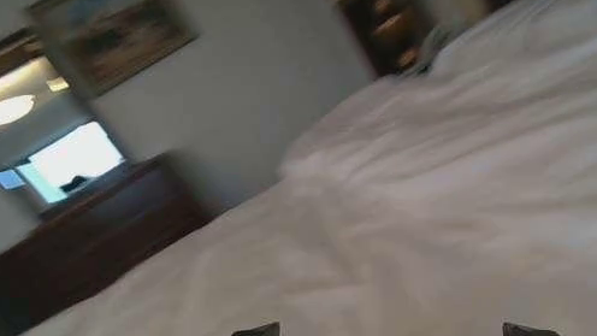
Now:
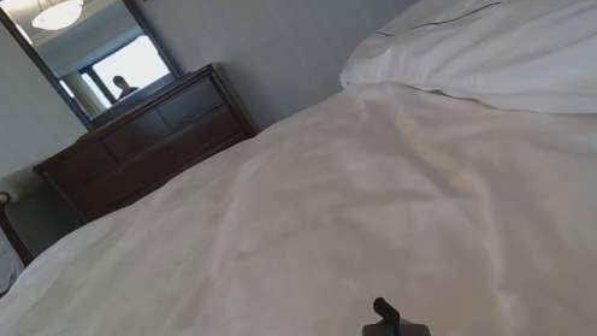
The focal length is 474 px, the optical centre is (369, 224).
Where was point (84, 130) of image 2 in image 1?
[34, 224]
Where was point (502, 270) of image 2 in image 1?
[380, 335]
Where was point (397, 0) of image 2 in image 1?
[334, 85]
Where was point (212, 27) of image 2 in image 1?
[162, 118]
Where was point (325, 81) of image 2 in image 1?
[270, 166]
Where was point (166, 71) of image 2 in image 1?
[117, 162]
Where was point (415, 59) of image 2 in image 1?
[338, 163]
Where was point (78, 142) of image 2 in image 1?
[29, 236]
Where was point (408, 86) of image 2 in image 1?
[334, 183]
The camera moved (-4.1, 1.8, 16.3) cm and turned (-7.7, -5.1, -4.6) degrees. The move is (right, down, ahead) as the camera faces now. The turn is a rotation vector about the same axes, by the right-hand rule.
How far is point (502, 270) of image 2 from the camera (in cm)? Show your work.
Same point in image 1: (380, 335)
Lens distortion: small
Without the rotation = (380, 335) rotated by (7.7, 5.1, 4.6) degrees = (415, 272)
Disparity in x = 415 - 502 = -87 px
Pixels from centre = 415 - 369 = 46 px
Depth = (focal length * move right - pixels from centre * move ahead) / disparity = (474 * (-4.1) - 46 * 16.3) / (-87) = (-1943.4 - 749.8) / (-87) = -2693.2 / (-87) = 31.0 cm
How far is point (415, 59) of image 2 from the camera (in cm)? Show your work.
Same point in image 1: (338, 163)
Lens distortion: small
Without the rotation = (338, 163) rotated by (7.7, 5.1, 4.6) degrees = (388, 96)
Disparity in y = 96 - 59 = 37 px
Pixels from centre = 96 - 224 = -128 px
Depth = (focal length * move down - pixels from centre * move ahead) / disparity = (474 * 1.8 - (-128) * 16.3) / 37 = (853.2 - (-2086.4)) / 37 = 2939.6 / 37 = 79.4 cm
